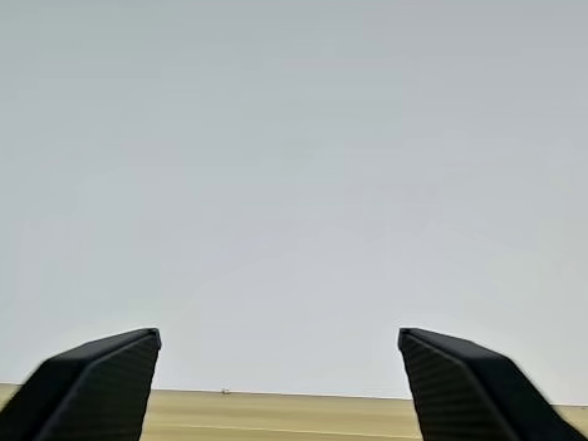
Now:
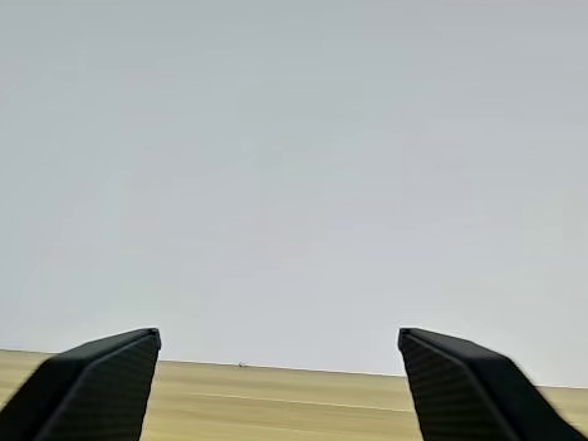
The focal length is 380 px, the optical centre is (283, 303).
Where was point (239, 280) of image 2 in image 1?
[221, 306]
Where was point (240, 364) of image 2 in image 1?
[224, 391]
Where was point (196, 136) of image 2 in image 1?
[175, 165]
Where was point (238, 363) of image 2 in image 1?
[222, 390]
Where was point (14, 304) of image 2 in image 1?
out of view
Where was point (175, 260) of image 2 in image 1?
[156, 288]
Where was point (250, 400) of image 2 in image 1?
[233, 430]
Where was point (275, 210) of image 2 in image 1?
[255, 236]
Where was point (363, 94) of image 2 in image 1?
[338, 124]
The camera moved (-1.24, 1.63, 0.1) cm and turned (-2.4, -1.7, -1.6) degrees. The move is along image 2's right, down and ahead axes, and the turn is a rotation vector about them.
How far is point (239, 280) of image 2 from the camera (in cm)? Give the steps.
Match in image 1: (221, 306)
Lens distortion: small
Without the rotation = (221, 306) rotated by (2.4, 1.7, 1.6) degrees = (233, 289)
Parallax in y = 289 - 280 = 9 px, too small to triangulate
Depth: about 71.6 cm
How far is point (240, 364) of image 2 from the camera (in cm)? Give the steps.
Match in image 1: (224, 391)
Lens distortion: small
Without the rotation = (224, 391) rotated by (2.4, 1.7, 1.6) degrees = (234, 373)
Parallax in y = 373 - 364 = 9 px, too small to triangulate
Depth: about 74.7 cm
